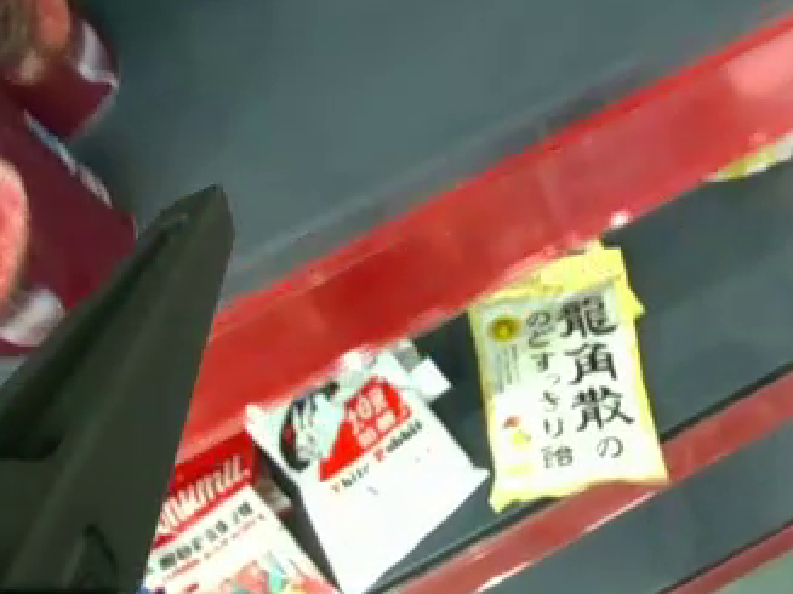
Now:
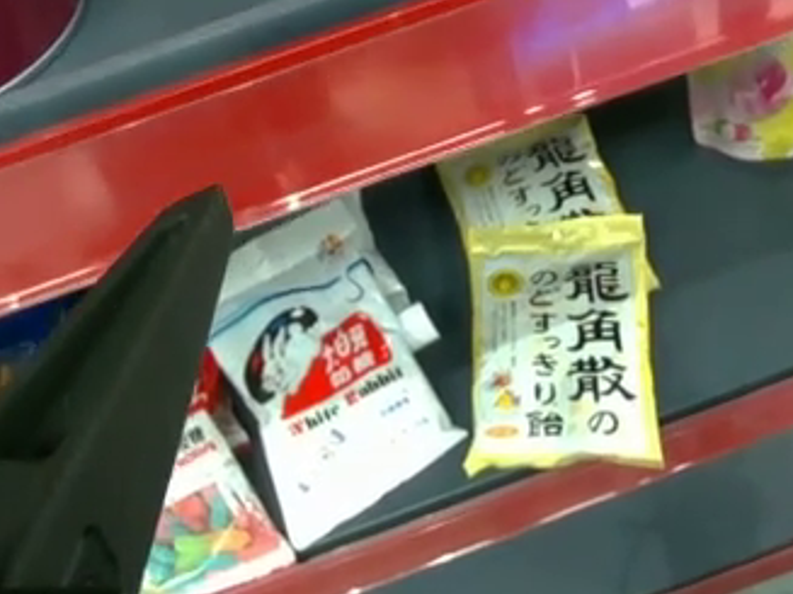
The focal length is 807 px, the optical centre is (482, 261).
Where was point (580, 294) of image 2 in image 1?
[573, 331]
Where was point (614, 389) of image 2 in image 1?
[615, 415]
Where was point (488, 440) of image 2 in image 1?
[508, 477]
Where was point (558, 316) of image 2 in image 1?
[556, 354]
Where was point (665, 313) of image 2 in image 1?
[652, 337]
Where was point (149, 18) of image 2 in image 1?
hidden
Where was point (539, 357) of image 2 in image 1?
[544, 395]
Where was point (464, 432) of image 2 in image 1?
[486, 472]
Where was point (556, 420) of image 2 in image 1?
[567, 451]
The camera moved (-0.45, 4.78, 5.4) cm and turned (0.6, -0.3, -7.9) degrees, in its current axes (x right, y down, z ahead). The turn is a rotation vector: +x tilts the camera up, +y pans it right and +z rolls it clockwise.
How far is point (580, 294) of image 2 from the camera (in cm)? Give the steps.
Same point in image 1: (573, 331)
Lens distortion: small
Without the rotation = (573, 331) rotated by (-0.6, 0.3, 7.9) degrees = (566, 352)
Shift in y = 352 - 294 = 58 px
Pixels from centre = 352 - 261 = 91 px
Depth = (focal length * move down - pixels from centre * move ahead) / shift = (807 * 4.78 - 91 * 5.4) / 58 = (3857.46 - 491.4) / 58 = 3366.06 / 58 = 58.0 cm
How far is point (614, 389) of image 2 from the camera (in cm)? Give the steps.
Same point in image 1: (615, 415)
Lens distortion: small
Without the rotation = (615, 415) rotated by (-0.6, 0.3, 7.9) degrees = (597, 441)
Shift in y = 441 - 389 = 52 px
Pixels from centre = 441 - 261 = 180 px
Depth = (focal length * move down - pixels from centre * move ahead) / shift = (807 * 4.78 - 180 * 5.4) / 52 = (3857.46 - 972) / 52 = 2885.46 / 52 = 55.5 cm
